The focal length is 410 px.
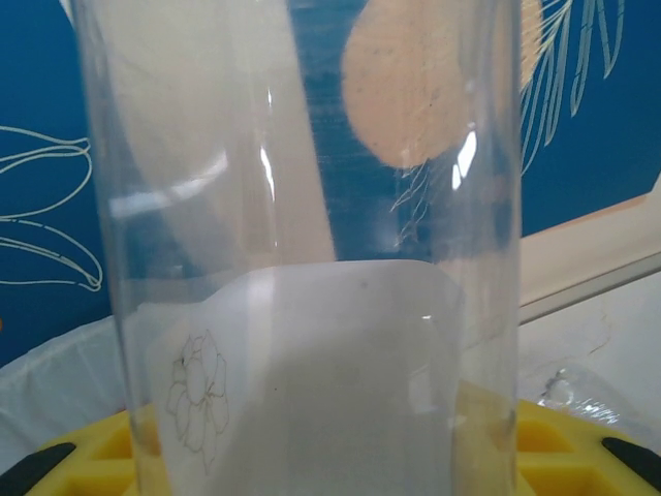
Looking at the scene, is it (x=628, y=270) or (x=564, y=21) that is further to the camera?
(x=628, y=270)

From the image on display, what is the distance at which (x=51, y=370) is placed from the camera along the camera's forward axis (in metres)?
0.254

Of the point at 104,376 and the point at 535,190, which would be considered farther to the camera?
the point at 535,190

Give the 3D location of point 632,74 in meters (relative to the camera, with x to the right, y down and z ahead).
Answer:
(0.284, -0.163, 0.379)

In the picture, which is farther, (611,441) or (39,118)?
(39,118)

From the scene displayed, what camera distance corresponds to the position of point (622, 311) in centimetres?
53.2

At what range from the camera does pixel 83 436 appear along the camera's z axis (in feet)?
0.212

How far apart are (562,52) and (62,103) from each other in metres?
0.380

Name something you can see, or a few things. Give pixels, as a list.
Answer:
- clear bottle [311, 207]

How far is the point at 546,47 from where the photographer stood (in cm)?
33.1

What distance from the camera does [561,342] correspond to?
1.682ft

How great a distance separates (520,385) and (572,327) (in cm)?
11.8

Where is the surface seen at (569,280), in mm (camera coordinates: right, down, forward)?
(338, 47, 572)

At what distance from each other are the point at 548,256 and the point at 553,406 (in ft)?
0.628

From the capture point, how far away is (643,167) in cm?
47.1

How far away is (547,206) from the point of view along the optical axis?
45.8cm

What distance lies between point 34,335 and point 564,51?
0.511 m

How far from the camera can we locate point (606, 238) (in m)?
0.539
